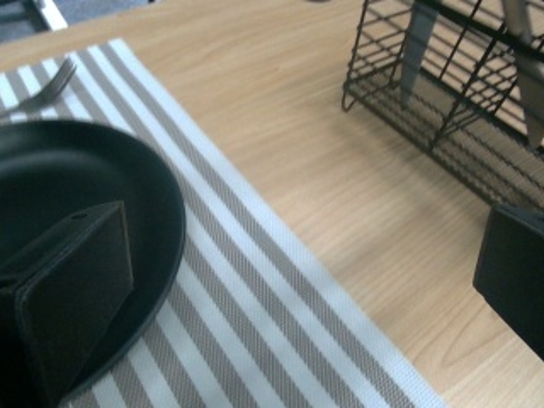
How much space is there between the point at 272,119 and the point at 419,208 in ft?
0.47

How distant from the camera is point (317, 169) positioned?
0.30 meters

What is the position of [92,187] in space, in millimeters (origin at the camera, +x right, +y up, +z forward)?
(-129, 12, 263)

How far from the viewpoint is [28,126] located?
269 mm

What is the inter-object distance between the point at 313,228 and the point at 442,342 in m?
0.11

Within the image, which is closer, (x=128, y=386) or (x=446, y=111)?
(x=128, y=386)

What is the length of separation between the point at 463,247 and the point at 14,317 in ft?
0.88

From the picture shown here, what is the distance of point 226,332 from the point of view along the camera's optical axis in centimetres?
21.7

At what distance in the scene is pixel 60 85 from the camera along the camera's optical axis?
1.074ft

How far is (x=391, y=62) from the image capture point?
376 mm

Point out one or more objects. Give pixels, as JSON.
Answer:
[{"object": "wire rack", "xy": [504, 102]}]

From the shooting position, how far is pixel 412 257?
0.831 ft

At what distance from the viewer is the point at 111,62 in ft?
1.21

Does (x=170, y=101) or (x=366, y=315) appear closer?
(x=366, y=315)

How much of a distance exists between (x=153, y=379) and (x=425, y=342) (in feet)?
0.52

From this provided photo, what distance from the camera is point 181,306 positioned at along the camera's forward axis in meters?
0.23

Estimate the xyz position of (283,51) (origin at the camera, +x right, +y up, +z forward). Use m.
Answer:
(0.012, 0.163, 0.394)

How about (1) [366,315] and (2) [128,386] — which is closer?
(2) [128,386]
